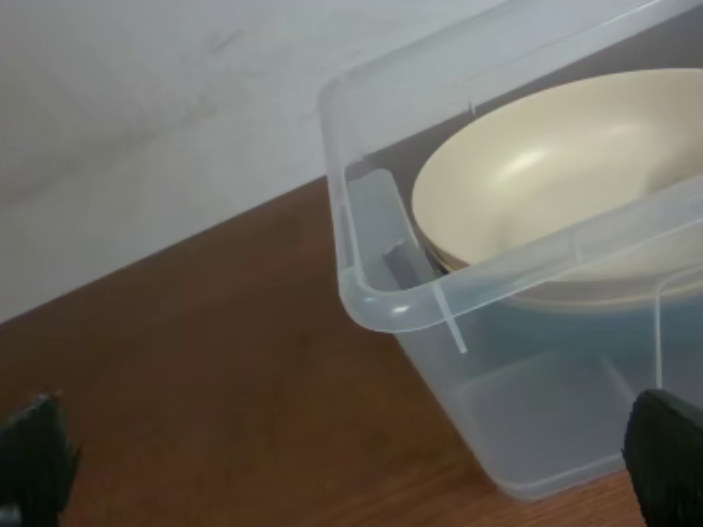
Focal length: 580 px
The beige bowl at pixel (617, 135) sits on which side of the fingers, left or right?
Right
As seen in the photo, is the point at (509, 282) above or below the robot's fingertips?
Above
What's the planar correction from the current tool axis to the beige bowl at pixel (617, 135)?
17.1 cm right, 4.5 cm down
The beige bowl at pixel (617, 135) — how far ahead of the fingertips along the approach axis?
Roughly 29.2 cm
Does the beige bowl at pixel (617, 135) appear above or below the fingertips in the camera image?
Above
